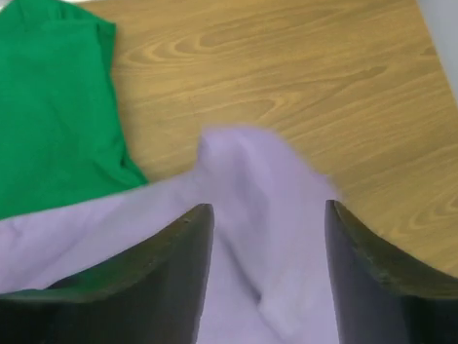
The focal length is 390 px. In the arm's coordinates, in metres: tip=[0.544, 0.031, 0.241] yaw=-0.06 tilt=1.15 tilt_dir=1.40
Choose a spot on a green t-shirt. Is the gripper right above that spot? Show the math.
Green t-shirt: at (47, 146)
Where the gripper would land: (219, 241)
Offset right in the picture ≈ -0.136 m
Offset up in the picture ≈ 0.067 m
Picture right, in the arm's axes = (cos(yaw), sin(yaw)) = (cos(-0.06), sin(-0.06)) = (0.998, -0.060)
Picture up, in the arm's axes = (-sin(yaw), cos(yaw)) = (0.060, 0.998)
Move = offset right × picture right + offset up × picture up = -0.136 × (0.998, -0.060) + 0.067 × (0.060, 0.998) = (-0.132, 0.075) m
Goal = tip + move = (0.544, 0.031) + (-0.132, 0.075) = (0.412, 0.106) m
Length of the move = √((-0.132)² + 0.075²) = 0.152 m
Lined up (within 0.02 m)? 0.152 ≥ 0.02, so no
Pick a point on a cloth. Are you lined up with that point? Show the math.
Cloth: at (267, 336)
Where the gripper would land: (219, 241)
Offset right in the picture ≈ 0.045 m
Offset up in the picture ≈ -0.081 m
Picture right, in the arm's axes = (cos(yaw), sin(yaw)) = (cos(-0.06), sin(-0.06)) = (0.998, -0.060)
Picture up, in the arm's axes = (-sin(yaw), cos(yaw)) = (0.060, 0.998)
Move = offset right × picture right + offset up × picture up = 0.045 × (0.998, -0.060) + (-0.081) × (0.060, 0.998) = (0.040, -0.084) m
Goal = tip + move = (0.544, 0.031) + (0.040, -0.084) = (0.584, -0.053) m
Length of the move = √(0.040² + (-0.084)²) = 0.093 m
Lined up (within 0.02 m)? 0.093 ≥ 0.02, so no
